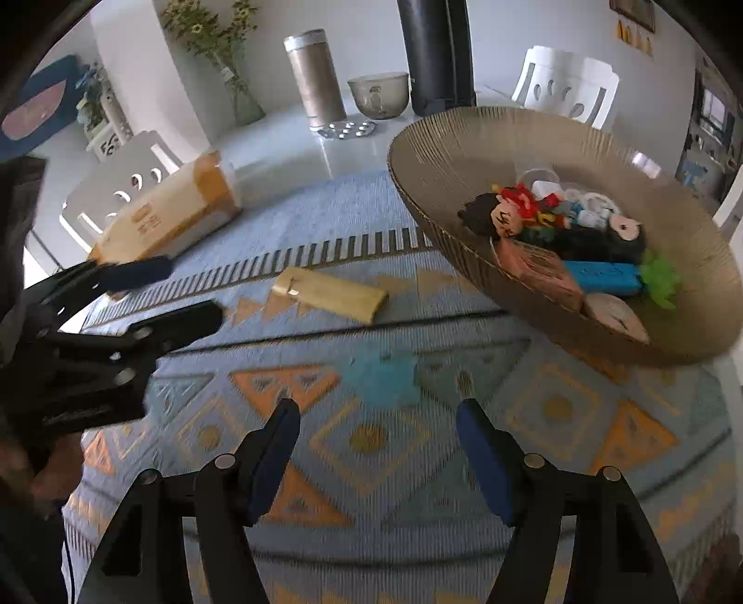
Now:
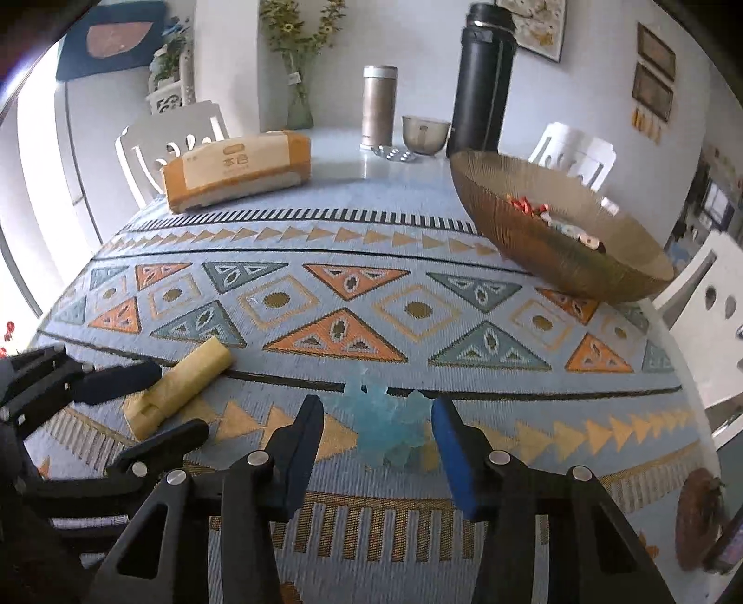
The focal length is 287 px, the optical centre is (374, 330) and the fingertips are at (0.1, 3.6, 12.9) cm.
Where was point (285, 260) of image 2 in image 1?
[212, 369]
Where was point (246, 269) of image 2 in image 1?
[178, 387]
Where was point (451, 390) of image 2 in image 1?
[414, 561]
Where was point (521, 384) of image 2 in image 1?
[510, 531]
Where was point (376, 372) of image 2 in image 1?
[318, 545]
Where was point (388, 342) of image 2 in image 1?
[330, 499]
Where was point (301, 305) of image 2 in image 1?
[233, 445]
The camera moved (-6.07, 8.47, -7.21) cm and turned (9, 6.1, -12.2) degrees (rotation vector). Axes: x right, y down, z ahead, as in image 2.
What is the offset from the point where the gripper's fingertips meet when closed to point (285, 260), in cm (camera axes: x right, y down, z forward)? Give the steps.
In image 1: (212, 369)
Lens distortion: too large to triangulate
Depth by eye ≈ 22.8 cm
Right of the camera ≈ -7.5 cm
Down from the camera ≈ -5.8 cm
Offset = (right, down, depth) - fingertips = (-7.5, -5.8, 22.8) - (0.1, 3.6, 12.9) = (-7.6, -9.4, 9.9) cm
Between the fingers? no
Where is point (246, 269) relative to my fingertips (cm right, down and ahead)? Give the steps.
In image 1: (178, 387)
Lens distortion: too large to triangulate
Depth by eye ≈ 21.9 cm
Right of the camera ≈ -10.7 cm
Down from the camera ≈ -5.1 cm
Offset = (right, down, depth) - fingertips = (-10.7, -5.1, 21.9) - (0.1, 3.6, 12.9) = (-10.8, -8.7, 9.0) cm
Between the fingers? no
